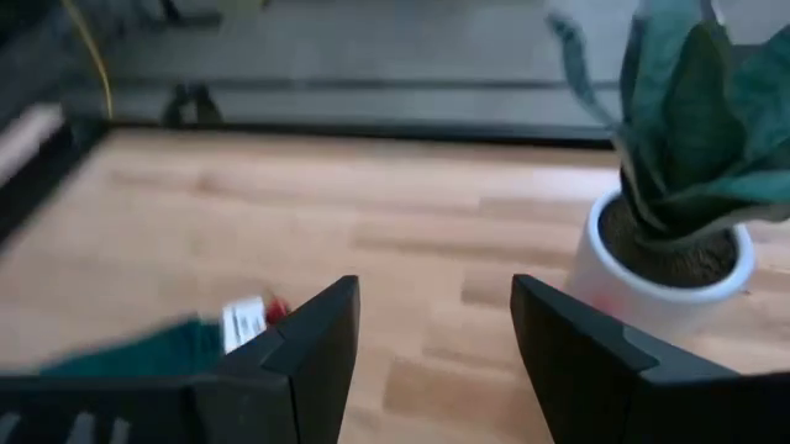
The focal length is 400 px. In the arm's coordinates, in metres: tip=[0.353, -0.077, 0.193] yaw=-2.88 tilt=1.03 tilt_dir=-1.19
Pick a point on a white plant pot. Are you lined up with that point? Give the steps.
White plant pot: pixel (662, 308)
Going straight down, the gripper lands at: (478, 431)
Gap right in the picture ≈ 0.119 m
Gap up in the picture ≈ 0.053 m
Picture right, in the arm's axes = (cos(yaw), sin(yaw)) = (cos(-2.88), sin(-2.88)) = (-0.966, -0.259)
Picture up, in the arm's axes = (-sin(yaw), cos(yaw)) = (0.259, -0.966)
Move = gap right · picture right + gap up · picture up = 0.119 · (-0.966, -0.259) + 0.053 · (0.259, -0.966) = (-0.101, -0.082) m
New position = tip + move = (0.353, -0.077) + (-0.101, -0.082) = (0.252, -0.159) m
Distance to move = √((-0.101)² + (-0.082)²) = 0.130 m
Lined up (within 0.02 m)? 0.130 ≥ 0.02, so no
